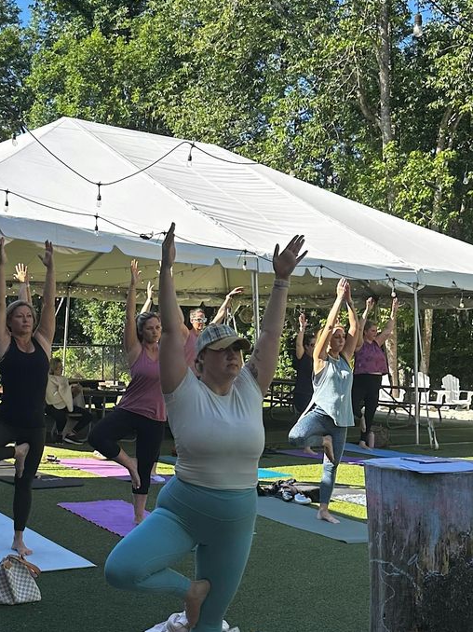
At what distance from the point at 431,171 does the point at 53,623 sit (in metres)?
20.4

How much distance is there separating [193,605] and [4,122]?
31023 millimetres

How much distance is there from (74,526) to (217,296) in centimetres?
1462

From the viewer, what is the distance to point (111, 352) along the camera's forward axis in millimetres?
22997

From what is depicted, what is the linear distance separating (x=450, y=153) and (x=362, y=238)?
31.6 feet

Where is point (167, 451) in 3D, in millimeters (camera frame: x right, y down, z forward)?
(-981, 1913, 12486)

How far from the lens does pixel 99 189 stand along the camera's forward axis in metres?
13.2

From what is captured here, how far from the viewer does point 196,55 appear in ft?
93.0

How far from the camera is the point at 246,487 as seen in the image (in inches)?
131

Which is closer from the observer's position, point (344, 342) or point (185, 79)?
point (344, 342)

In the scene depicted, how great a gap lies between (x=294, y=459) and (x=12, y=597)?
7.55 m

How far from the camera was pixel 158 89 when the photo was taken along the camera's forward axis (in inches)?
1190

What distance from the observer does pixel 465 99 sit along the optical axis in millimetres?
24931

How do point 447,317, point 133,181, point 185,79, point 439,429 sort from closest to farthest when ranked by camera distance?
1. point 133,181
2. point 439,429
3. point 447,317
4. point 185,79

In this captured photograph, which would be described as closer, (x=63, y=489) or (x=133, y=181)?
(x=63, y=489)

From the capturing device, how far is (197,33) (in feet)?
93.0

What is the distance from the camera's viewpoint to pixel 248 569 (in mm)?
6217

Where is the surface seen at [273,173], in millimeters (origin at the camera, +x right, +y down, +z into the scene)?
(642, -2589, 17338)

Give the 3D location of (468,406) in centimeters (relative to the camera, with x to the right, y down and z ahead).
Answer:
(528, 213, 2106)

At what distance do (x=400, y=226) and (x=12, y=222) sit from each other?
8667mm

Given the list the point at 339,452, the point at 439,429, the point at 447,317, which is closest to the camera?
the point at 339,452

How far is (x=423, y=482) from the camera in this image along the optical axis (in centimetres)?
358

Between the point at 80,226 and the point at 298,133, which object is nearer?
the point at 80,226
